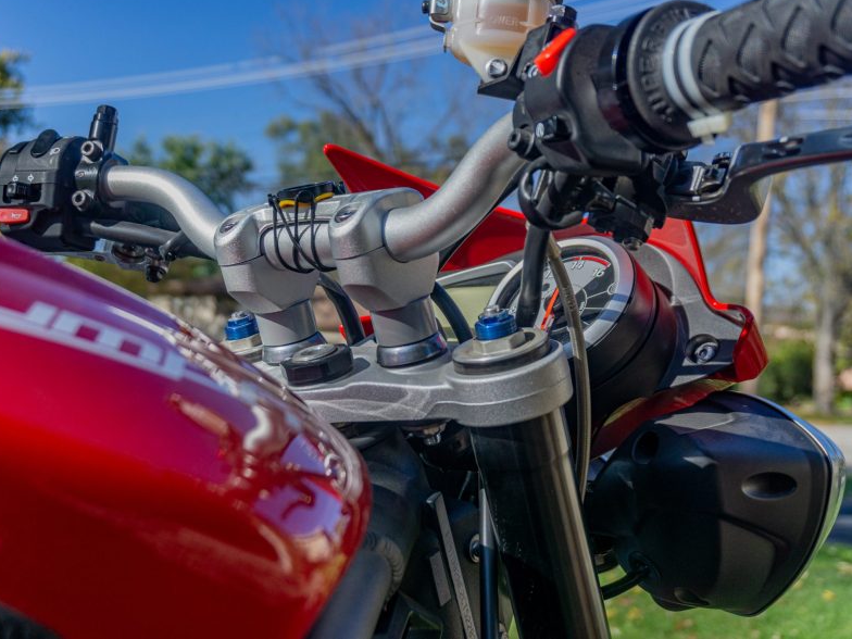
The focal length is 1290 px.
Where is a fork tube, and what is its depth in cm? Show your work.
Position in the image: (540, 528)
Endpoints: (514, 424), (568, 637)
Apparent size = sqrt((568 - 514)**2 + (637 - 424)**2) = 220 px
Actual size ~ 11.3 cm
Distance from the camera = focal length * actual size / apparent size = 1290 * 11.3 / 220 = 66.3 cm
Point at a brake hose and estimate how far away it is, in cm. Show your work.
Position in the image: (578, 366)
Endpoints: (552, 238), (583, 499)
Apparent size = sqrt((583 - 552)**2 + (499 - 238)**2) = 263 px
Actual size ~ 14.3 cm
Distance from the camera = focal length * actual size / apparent size = 1290 * 14.3 / 263 = 70.1 cm
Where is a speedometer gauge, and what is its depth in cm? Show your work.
Position in the image: (589, 285)
Endpoints: (490, 302), (634, 272)
Apparent size = sqrt((634 - 490)**2 + (302 - 272)**2) = 147 px
Actual size ~ 9.3 cm
Distance from the camera = focal length * actual size / apparent size = 1290 * 9.3 / 147 = 81.6 cm
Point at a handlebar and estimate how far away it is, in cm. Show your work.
Position in the image: (455, 199)
Endpoints: (396, 258), (512, 125)
Apparent size = sqrt((512 - 396)**2 + (258 - 125)**2) = 176 px
Actual size ~ 8.7 cm
Distance from the camera = focal length * actual size / apparent size = 1290 * 8.7 / 176 = 63.8 cm
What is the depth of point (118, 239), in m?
0.797
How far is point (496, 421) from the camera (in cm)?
62.9
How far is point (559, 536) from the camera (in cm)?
66.6
